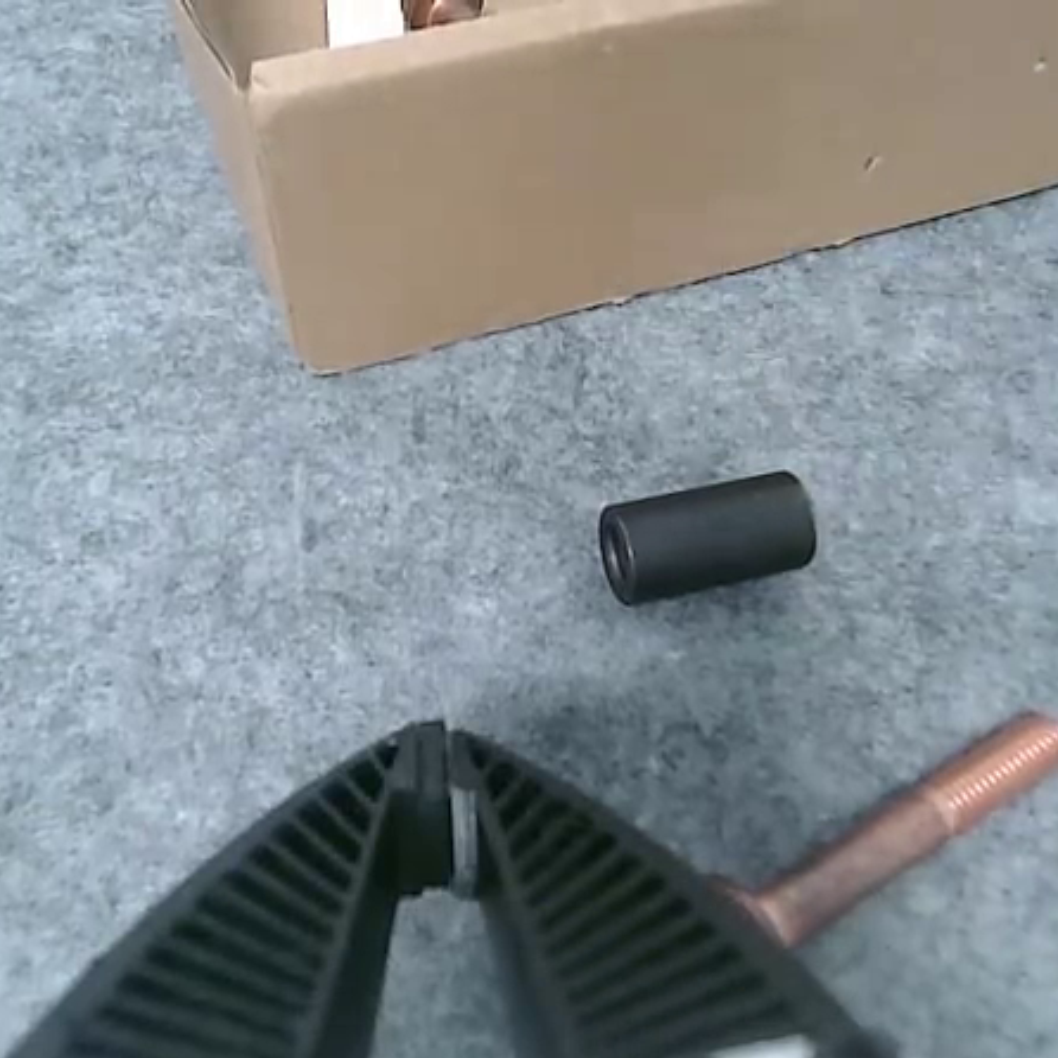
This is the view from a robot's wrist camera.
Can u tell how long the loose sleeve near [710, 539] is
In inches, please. 1.4 in
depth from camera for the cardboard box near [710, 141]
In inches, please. 7.5 in
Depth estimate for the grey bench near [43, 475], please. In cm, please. 19.9 cm
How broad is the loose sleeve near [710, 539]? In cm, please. 1.8 cm
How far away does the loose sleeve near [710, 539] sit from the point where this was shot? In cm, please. 18.2 cm
